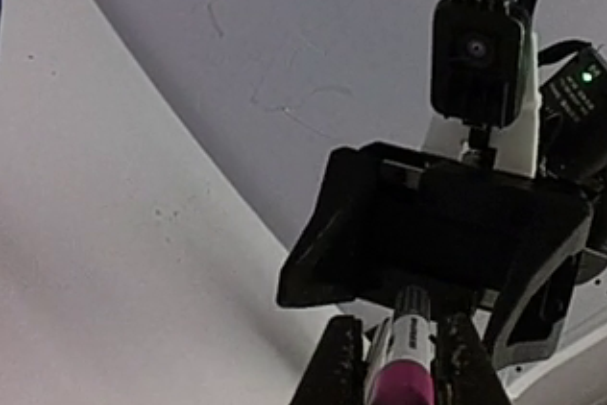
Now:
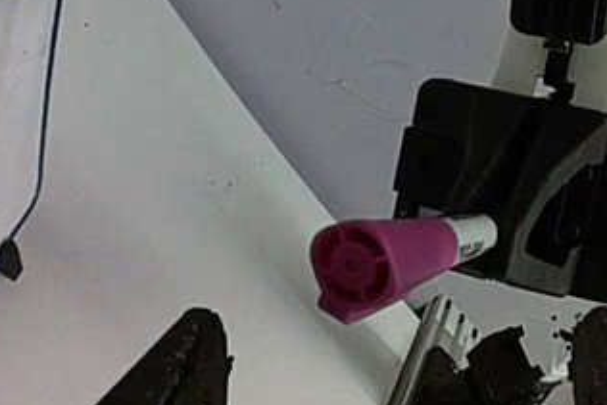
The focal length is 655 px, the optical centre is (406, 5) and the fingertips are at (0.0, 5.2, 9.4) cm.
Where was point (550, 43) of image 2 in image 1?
[468, 122]
